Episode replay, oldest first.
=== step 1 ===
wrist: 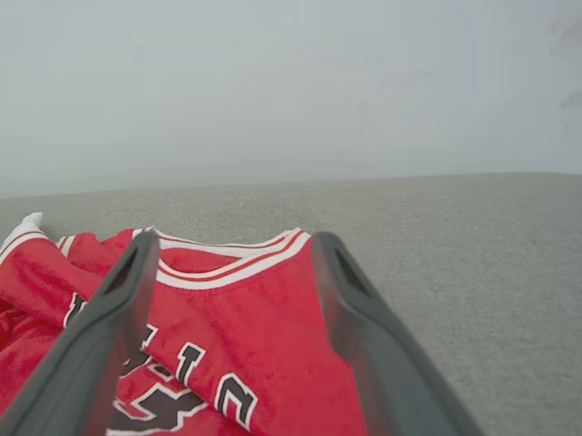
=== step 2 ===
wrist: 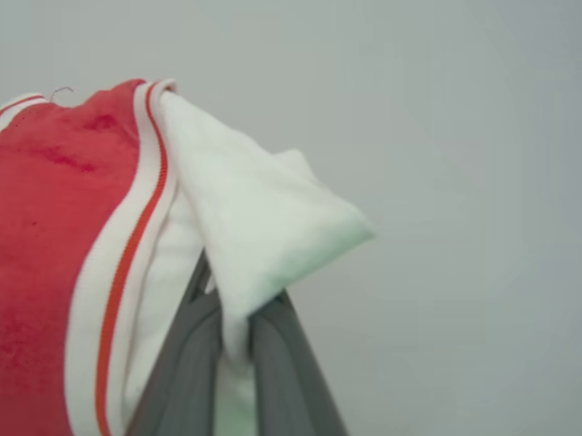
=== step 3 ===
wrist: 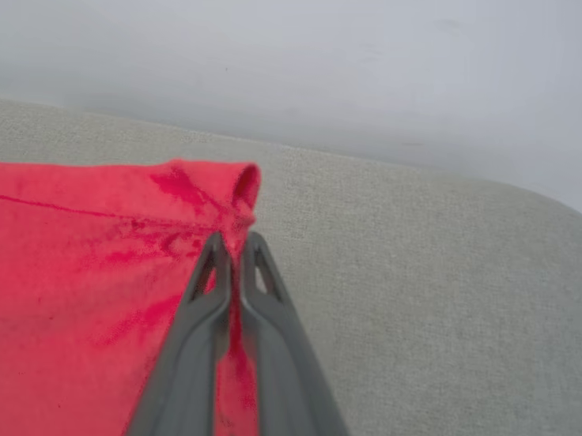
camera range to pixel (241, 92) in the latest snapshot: 50.9 centimeters
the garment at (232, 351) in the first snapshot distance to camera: 21.7 centimeters
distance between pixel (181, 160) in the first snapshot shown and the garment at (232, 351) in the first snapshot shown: 45.8 centimeters
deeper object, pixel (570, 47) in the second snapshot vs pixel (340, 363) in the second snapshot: Pixel (340, 363) in the second snapshot
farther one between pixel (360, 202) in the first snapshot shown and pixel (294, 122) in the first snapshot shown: Pixel (294, 122) in the first snapshot shown
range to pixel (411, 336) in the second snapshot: 38.3 centimeters
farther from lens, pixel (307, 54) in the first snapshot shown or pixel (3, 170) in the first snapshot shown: Pixel (3, 170) in the first snapshot shown
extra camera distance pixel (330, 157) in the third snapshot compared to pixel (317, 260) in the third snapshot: 7.0 centimeters
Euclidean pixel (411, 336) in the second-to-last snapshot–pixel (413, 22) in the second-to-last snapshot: 27.0 centimeters
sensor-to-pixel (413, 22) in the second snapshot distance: 29.4 centimeters
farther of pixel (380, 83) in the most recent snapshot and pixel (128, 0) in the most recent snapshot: Pixel (380, 83) in the most recent snapshot
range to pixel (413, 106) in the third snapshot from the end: 57.6 centimeters
